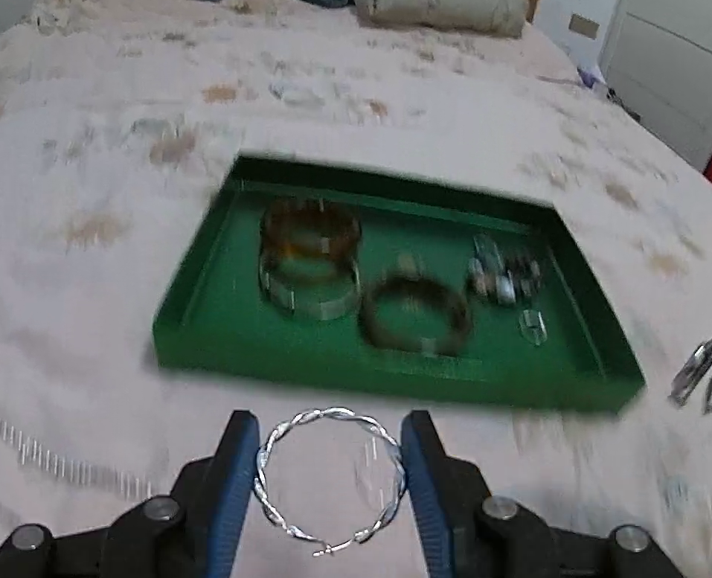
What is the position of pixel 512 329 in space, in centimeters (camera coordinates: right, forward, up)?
(11.3, 31.6, -2.9)

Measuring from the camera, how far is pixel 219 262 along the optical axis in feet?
1.03

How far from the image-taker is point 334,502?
20.1cm

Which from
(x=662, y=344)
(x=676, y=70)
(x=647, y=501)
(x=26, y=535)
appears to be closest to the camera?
(x=26, y=535)

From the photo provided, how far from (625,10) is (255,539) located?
2355mm

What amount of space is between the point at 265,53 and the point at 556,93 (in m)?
0.70

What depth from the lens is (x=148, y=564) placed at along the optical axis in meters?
0.06

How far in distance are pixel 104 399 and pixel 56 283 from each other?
11.0 cm

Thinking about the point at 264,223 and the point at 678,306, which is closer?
the point at 264,223

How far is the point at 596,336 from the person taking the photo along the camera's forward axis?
313 millimetres

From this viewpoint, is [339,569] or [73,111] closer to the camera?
[339,569]

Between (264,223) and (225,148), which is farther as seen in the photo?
(225,148)

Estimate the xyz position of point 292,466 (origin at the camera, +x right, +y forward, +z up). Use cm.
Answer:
(-3.0, 21.1, -8.7)

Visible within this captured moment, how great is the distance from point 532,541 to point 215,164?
420mm

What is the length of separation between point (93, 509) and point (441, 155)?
1.585 feet

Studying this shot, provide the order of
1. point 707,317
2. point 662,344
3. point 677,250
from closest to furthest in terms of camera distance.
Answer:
1. point 662,344
2. point 707,317
3. point 677,250

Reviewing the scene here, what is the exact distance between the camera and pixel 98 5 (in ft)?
3.06

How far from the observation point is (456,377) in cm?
23.7

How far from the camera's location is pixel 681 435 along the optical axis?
0.854ft

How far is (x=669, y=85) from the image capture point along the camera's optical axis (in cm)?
142.8

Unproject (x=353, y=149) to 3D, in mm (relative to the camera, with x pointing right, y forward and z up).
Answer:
(-2, 488, 154)

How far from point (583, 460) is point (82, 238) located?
0.38 meters

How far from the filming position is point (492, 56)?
3.714 feet
